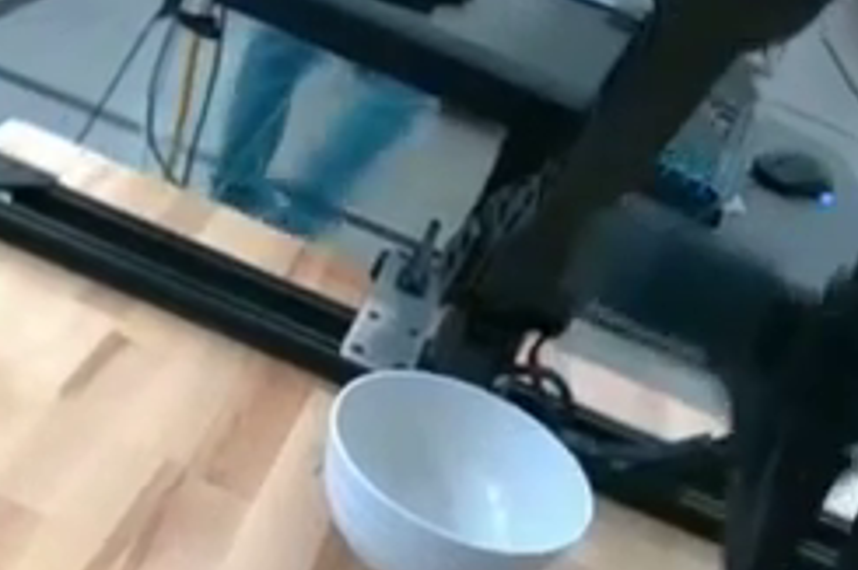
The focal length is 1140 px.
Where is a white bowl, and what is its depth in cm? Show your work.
Pixel: (460, 494)
Endpoints: (331, 433), (566, 551)
Size in the image = √((566 - 331)² + (551 - 433)²) = 263 px
Actual size ≈ 14.1 cm
Distance from the camera = focal length · actual size / size in the image = 1140 · 14.1 / 263 = 61.1 cm
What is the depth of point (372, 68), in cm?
106.9
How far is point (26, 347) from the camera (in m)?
0.679
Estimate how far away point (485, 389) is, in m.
0.748
